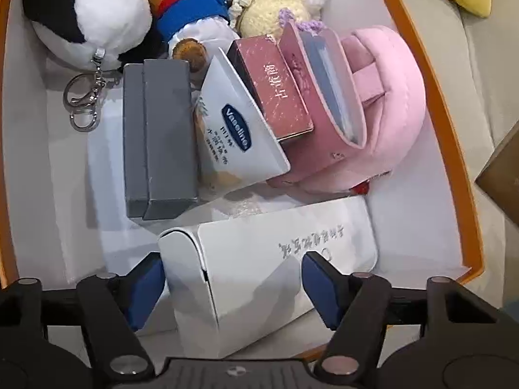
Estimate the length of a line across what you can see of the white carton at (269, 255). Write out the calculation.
Physical span ≈ 4.6 cm
Edges: (260, 214), (284, 325)
Apparent span = √((284 - 260)² + (325 - 214)²) = 114 px
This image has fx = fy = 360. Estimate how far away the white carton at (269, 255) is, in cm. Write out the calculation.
Distance from the camera = focal length · physical span / apparent span = 360 · 4.6 / 114 = 14.5 cm
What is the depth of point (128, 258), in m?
0.211
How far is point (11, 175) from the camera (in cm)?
12.3
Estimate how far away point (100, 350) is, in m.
0.062
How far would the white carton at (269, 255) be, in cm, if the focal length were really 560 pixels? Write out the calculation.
Distance from the camera = focal length · physical span / apparent span = 560 · 4.6 / 114 = 22.6 cm
